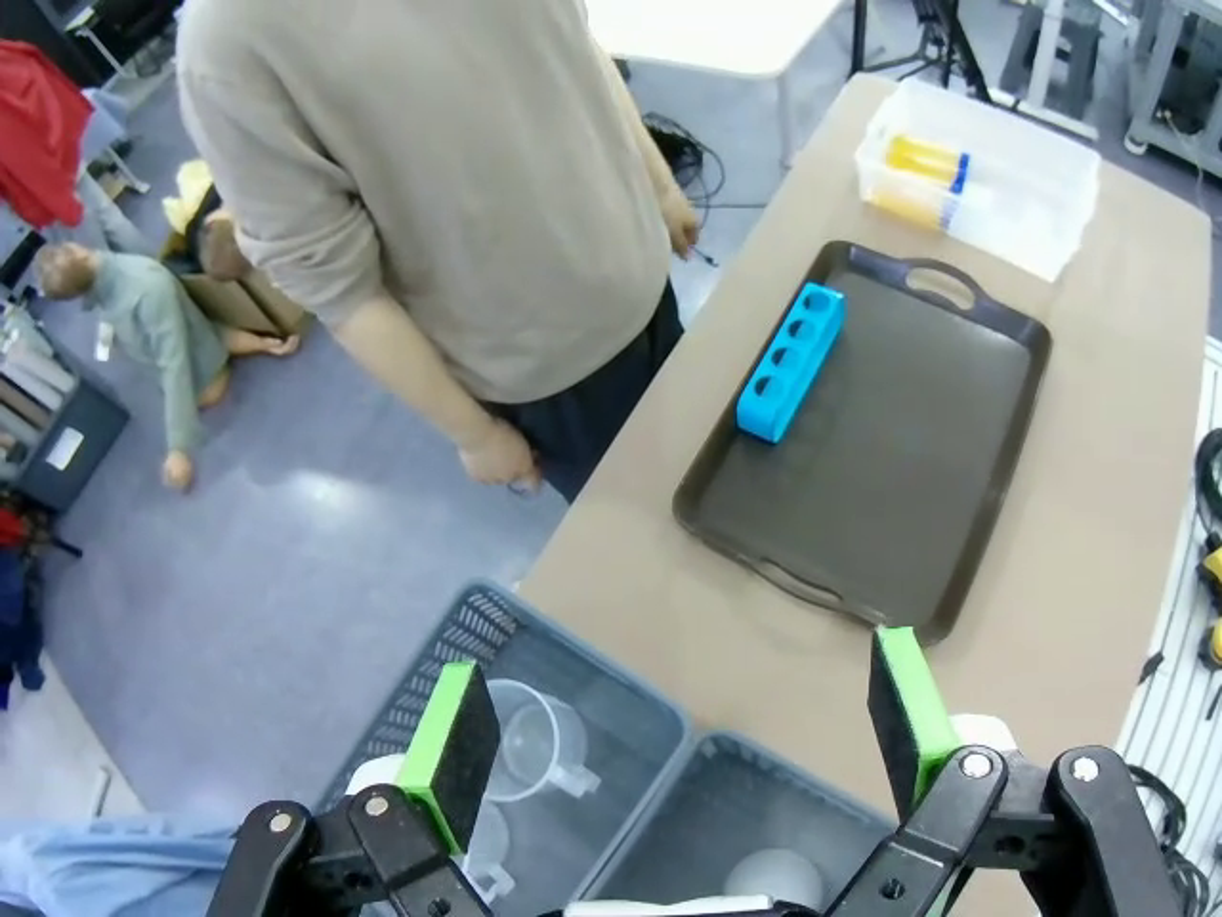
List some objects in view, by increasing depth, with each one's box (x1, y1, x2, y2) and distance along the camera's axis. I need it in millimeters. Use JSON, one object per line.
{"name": "white round object", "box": [724, 848, 825, 909], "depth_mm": 482}
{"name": "clear plastic cup", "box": [487, 680, 600, 802], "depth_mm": 535}
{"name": "gray plastic basket", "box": [586, 734, 895, 907], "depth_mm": 557}
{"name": "clear plastic cup", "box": [460, 802, 516, 904], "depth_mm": 569}
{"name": "gray plastic basket", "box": [321, 583, 691, 917], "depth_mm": 594}
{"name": "dark brown tray", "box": [674, 243, 1052, 644], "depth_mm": 640}
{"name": "blue block with holes", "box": [735, 283, 846, 443], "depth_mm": 659}
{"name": "yellow tube", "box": [886, 136, 962, 187], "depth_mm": 769}
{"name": "clear plastic container", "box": [855, 80, 1100, 281], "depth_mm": 772}
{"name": "cardboard box", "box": [179, 273, 281, 336], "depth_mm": 1987}
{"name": "dark gray storage bin", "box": [15, 363, 130, 512], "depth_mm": 2067}
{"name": "cardboard box", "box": [241, 273, 313, 334], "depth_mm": 2070}

